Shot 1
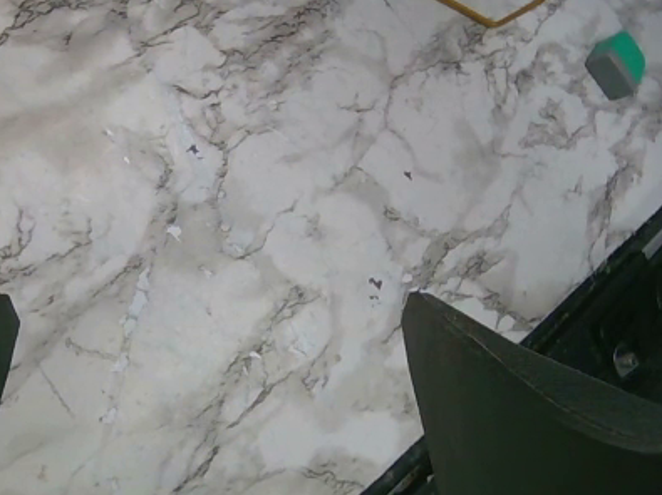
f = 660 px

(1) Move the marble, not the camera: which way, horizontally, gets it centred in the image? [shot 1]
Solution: right
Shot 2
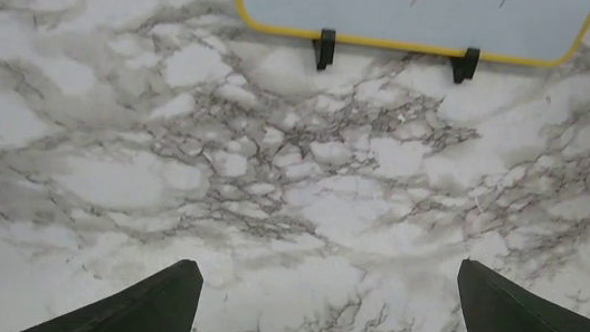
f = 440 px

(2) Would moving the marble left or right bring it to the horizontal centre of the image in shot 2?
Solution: right
